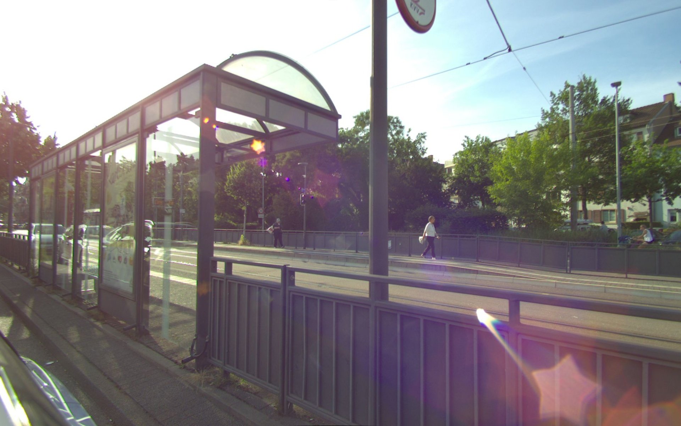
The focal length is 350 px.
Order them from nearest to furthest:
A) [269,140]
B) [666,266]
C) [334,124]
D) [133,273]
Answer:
[334,124] < [269,140] < [133,273] < [666,266]

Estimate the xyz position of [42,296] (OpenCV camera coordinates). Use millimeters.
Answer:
(-5293, 1478, 6388)

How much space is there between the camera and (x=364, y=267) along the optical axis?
12.9 meters

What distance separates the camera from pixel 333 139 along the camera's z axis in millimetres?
4414

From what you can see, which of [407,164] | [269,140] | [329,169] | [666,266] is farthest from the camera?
[407,164]

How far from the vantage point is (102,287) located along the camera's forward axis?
689 centimetres

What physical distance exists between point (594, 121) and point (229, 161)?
40104 millimetres

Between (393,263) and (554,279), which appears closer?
(554,279)

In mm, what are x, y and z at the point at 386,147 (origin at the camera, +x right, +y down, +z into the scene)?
(281, -345, 1941)

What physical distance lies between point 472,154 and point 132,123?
32395 mm

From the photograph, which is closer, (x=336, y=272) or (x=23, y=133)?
(x=336, y=272)

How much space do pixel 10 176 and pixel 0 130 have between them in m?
2.86

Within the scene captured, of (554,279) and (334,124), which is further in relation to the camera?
(554,279)

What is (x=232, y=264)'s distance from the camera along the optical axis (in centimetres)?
1410

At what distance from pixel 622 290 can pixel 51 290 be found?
11.9 m

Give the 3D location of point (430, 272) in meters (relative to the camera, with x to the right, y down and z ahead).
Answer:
(3.02, 1.87, 11.24)

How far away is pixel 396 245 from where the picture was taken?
607 inches

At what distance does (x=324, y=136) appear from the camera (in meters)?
4.59

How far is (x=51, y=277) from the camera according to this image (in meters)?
6.83

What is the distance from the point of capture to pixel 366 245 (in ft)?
54.1

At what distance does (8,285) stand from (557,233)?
2415 cm

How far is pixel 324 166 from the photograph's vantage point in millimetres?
28994

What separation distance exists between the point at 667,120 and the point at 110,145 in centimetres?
5569
